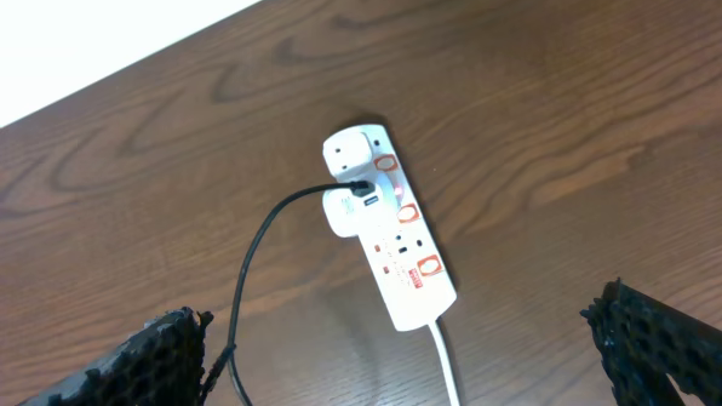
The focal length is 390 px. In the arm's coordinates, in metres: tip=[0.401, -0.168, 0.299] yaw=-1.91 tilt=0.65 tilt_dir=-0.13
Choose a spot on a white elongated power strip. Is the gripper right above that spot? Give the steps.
White elongated power strip: at (376, 213)
Spot straight below the gripper: (433, 284)
Gap right in the image ≈ -0.049 m
Gap up in the image ≈ 0.062 m
Image right, in the arm's axes = (cos(yaw), sin(yaw)) = (cos(-1.91), sin(-1.91)) = (-0.333, -0.943)
Image up, in the arm's axes = (-sin(yaw), cos(yaw)) = (0.943, -0.333)
Move = gap right × image right + gap up × image up = -0.049 × (-0.333, -0.943) + 0.062 × (0.943, -0.333) = (0.075, 0.026) m
Target = tip + move = (0.401, -0.168) + (0.075, 0.026) = (0.476, -0.142) m
Distance to move = √(0.075² + 0.026²) = 0.079 m
Lined up (within 0.02 m)? 0.079 ≥ 0.02, so no
